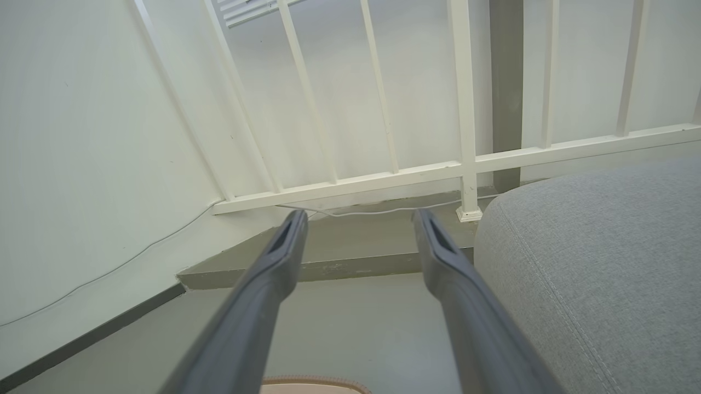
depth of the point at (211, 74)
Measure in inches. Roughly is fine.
33 inches.
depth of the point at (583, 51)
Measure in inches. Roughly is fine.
25 inches.
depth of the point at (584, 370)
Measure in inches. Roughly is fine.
8 inches.
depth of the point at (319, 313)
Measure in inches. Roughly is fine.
28 inches.
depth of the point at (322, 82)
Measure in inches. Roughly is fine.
35 inches.
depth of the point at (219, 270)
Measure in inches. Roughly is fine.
35 inches.
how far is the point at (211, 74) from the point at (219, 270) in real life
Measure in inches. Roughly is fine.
25 inches.
